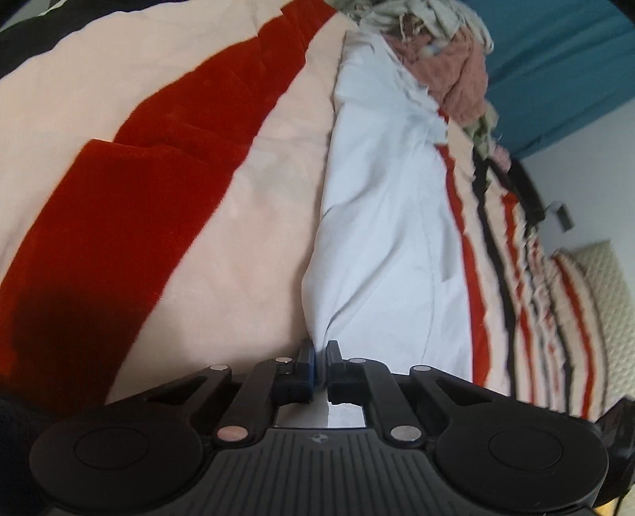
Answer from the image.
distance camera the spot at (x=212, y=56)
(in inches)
8.0 in.
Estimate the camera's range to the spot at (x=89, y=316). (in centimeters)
I'd say 10.0 cm.
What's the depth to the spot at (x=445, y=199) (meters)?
Approximately 0.423 m.
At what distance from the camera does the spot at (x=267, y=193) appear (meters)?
Maybe 0.194 m.
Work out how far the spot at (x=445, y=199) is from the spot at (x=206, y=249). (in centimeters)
About 38.8 cm apart.
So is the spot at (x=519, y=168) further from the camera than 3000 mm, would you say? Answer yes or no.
No.
